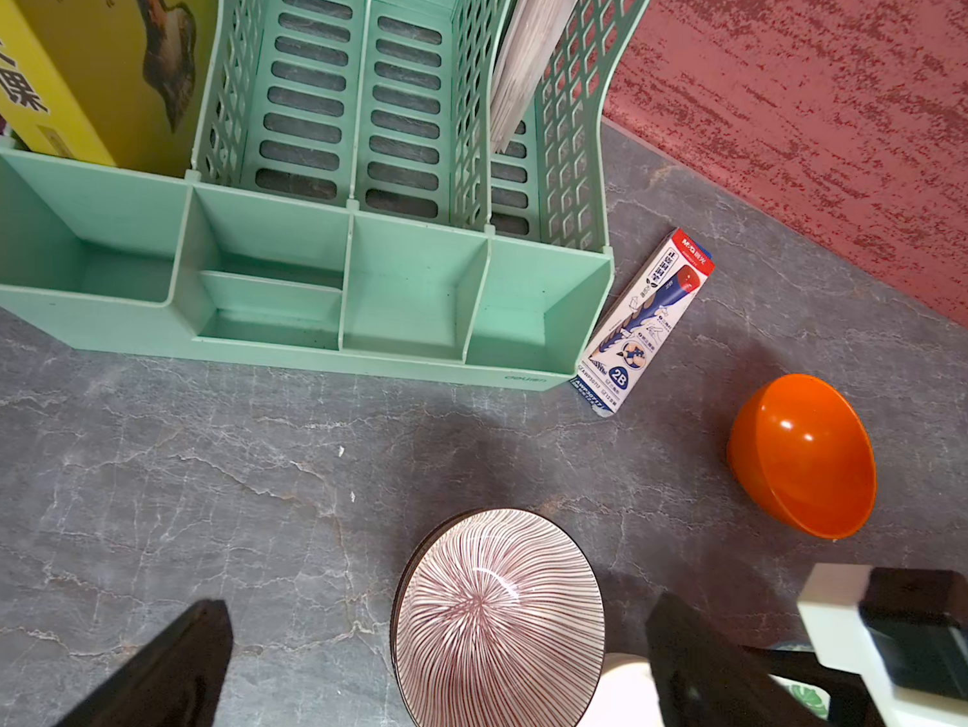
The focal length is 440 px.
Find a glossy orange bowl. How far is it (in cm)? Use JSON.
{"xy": [799, 442], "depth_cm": 36.0}
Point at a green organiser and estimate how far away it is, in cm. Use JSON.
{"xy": [352, 243], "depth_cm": 25.9}
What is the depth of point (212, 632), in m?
0.090
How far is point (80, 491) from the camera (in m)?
0.249
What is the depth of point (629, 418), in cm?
35.3
